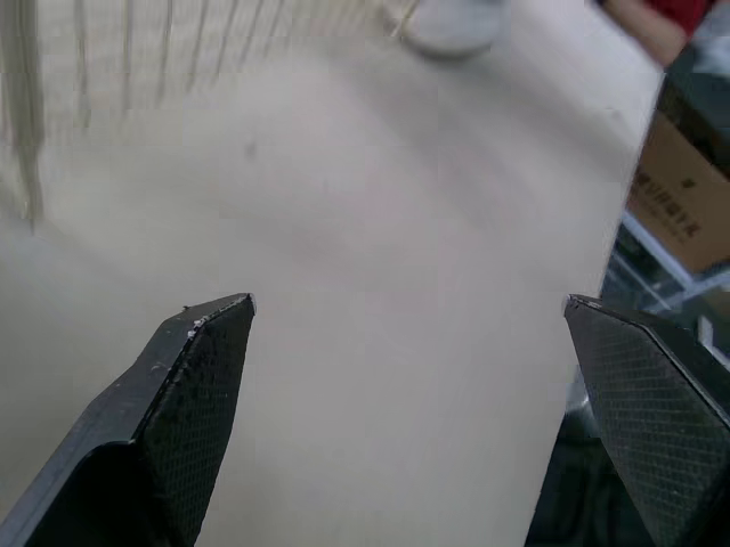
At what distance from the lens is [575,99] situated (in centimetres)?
40.4

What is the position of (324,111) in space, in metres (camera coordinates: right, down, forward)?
(-0.021, -0.084, 0.227)

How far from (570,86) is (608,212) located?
15.8cm

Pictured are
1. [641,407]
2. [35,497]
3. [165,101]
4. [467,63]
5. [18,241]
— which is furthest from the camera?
[467,63]

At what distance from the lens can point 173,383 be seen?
6.3cm

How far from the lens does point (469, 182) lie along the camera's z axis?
25.8cm

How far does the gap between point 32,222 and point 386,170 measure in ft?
0.490

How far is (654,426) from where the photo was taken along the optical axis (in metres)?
0.070

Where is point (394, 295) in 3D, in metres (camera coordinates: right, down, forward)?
(0.011, 0.008, 0.188)

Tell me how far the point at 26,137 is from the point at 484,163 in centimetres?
22.7

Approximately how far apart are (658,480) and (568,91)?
414mm

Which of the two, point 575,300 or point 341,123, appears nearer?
point 575,300

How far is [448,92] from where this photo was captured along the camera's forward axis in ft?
0.977

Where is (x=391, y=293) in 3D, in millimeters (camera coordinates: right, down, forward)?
(10, 7, 187)

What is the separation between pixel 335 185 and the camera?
0.670 ft

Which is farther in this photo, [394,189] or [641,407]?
[394,189]

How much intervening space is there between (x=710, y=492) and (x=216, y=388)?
75 millimetres

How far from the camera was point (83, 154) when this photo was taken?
0.153 meters

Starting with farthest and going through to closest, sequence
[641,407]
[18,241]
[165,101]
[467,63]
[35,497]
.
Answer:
[467,63]
[165,101]
[18,241]
[641,407]
[35,497]

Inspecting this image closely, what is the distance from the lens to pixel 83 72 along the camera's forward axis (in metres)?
0.165

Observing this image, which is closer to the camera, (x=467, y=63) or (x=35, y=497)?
(x=35, y=497)

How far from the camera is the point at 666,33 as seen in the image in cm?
92.7

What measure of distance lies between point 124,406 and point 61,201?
112 mm
